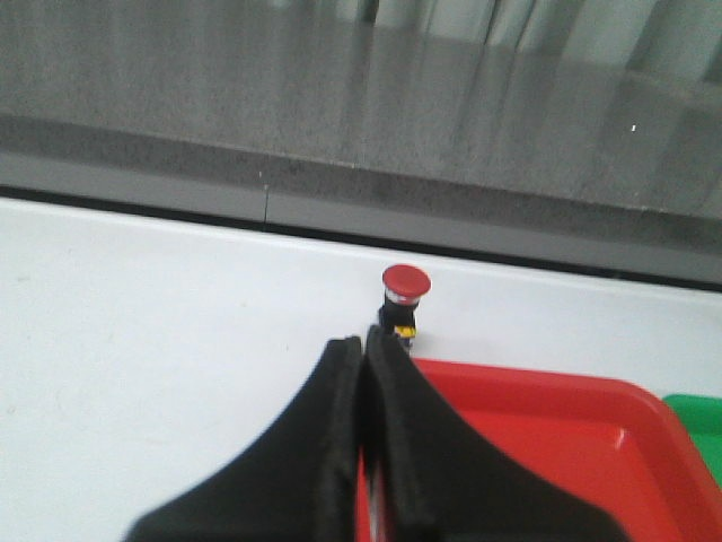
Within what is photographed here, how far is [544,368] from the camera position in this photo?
48.5 centimetres

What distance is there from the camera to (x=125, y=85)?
2.001 feet

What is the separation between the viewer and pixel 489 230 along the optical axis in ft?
1.942

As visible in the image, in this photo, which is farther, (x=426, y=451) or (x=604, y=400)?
(x=604, y=400)

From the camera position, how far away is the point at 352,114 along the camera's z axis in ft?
2.125

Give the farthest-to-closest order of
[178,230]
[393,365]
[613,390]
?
[178,230] > [613,390] > [393,365]

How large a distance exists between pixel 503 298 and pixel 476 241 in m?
0.074

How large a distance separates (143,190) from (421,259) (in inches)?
11.64

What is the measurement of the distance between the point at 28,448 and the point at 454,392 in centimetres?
29.0

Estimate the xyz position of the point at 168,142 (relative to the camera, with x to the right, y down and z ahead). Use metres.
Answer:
(-0.183, -0.097, 0.526)

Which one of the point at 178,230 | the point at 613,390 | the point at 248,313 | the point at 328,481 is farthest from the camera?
the point at 178,230

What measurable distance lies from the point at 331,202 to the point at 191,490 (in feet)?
1.669

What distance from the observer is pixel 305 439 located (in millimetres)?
76

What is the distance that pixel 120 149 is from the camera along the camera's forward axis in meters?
0.533

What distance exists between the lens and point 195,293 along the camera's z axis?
496 millimetres

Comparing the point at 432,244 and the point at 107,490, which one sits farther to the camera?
the point at 432,244

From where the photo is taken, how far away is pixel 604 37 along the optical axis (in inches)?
40.43

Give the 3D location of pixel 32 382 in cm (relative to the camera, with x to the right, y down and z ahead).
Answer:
(-23.3, 9.6, 39.4)

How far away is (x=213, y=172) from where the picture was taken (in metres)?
0.544

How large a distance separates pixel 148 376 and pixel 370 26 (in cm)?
82.4

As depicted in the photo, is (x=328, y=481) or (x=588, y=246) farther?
(x=588, y=246)

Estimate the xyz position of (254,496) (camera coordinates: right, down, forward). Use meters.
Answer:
(-0.012, 0.028, 0.062)

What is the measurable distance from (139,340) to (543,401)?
12.59 inches
